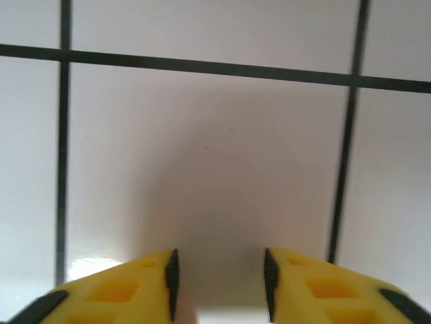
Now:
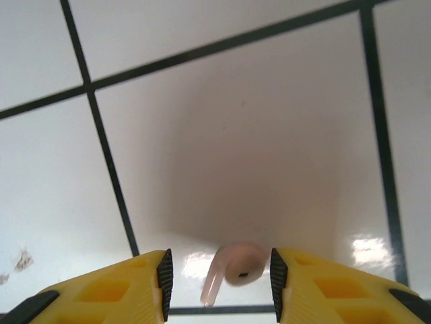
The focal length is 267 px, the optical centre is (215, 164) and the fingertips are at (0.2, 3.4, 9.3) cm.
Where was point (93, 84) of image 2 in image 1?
[71, 52]
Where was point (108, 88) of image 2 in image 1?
[86, 65]
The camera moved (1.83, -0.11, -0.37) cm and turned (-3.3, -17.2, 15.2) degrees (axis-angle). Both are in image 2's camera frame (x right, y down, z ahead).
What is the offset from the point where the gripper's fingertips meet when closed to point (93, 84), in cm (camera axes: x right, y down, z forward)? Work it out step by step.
Match in image 1: (71, 52)
Lens distortion: small
Corrected for the turn = (71, 52) rotated by (3.3, 17.2, -15.2) degrees = (137, 76)
Disparity in x = 137 - 93 = 44 px
Pixels from centre = 137 - 215 = -78 px
Depth = (focal length * move right - pixels from centre * move ahead) / disparity = (267 * 1.83 - (-78) * (-0.37)) / 44 = (488.61 - 28.86) / 44 = 459.75 / 44 = 10.4 cm
Right of the camera = (x - centre x) * depth / focal length = (93 - 215) * 10.4 / 267 = -4.8 cm
Down from the camera = (y - centre y) * depth / focal length = (84 - 164) * 10.4 / 267 = -3.1 cm
Offset = (right, down, depth) - fingertips = (-4.8, -3.1, 10.4) - (0.2, 3.4, 9.3) = (-5.0, -6.5, 1.1) cm
Between the fingers? no
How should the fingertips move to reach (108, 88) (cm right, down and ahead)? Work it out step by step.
Match in image 1: (86, 65)
Lens distortion: small
Corrected for the turn = (86, 65) rotated by (3.3, 17.2, -15.2) degrees = (152, 83)
Disparity in x = 152 - 108 = 44 px
Pixels from centre = 152 - 215 = -63 px
Depth = (focal length * move right - pixels from centre * move ahead) / disparity = (267 * 1.83 - (-63) * (-0.37)) / 44 = (488.61 - 23.31) / 44 = 465.3 / 44 = 10.6 cm
Right of the camera = (x - centre x) * depth / focal length = (108 - 215) * 10.6 / 267 = -4.2 cm
Down from the camera = (y - centre y) * depth / focal length = (88 - 164) * 10.6 / 267 = -3.0 cm
Offset = (right, down, depth) - fingertips = (-4.2, -3.0, 10.6) - (0.2, 3.4, 9.3) = (-4.4, -6.4, 1.3) cm
Between the fingers? no
